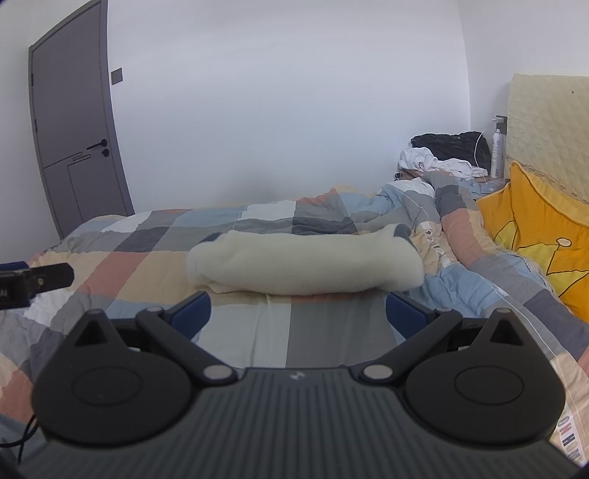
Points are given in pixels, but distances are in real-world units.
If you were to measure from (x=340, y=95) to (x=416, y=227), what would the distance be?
928 millimetres

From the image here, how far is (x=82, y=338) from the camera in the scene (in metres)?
0.06

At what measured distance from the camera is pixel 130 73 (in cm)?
123.4

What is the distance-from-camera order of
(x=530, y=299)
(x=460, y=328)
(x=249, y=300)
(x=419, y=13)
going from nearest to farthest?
1. (x=460, y=328)
2. (x=530, y=299)
3. (x=249, y=300)
4. (x=419, y=13)

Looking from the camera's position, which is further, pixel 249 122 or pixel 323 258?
pixel 249 122

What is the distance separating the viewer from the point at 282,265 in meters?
0.50

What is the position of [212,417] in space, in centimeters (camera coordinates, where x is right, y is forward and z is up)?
(-1.7, 4.3, -3.6)

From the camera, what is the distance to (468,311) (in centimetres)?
39.2

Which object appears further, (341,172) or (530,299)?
(341,172)

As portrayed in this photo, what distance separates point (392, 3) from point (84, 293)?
6.014 feet

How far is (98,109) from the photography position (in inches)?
52.10

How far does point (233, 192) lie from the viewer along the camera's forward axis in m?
1.53

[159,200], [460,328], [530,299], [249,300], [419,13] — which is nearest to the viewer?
[460,328]

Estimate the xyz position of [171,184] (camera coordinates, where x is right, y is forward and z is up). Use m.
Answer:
(-0.775, 1.531, 0.290)

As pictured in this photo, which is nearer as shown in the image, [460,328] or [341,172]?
[460,328]

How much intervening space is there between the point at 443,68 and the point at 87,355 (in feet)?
5.47

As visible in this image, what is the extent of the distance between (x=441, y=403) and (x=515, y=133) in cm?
111.4

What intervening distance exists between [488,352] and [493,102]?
1.42m

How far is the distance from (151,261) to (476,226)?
87.9 centimetres

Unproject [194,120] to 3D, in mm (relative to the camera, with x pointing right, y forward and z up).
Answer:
(-581, 1371, 624)

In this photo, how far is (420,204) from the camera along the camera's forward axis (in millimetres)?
726

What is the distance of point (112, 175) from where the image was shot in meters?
1.51

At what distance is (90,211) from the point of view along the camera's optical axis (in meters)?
1.63
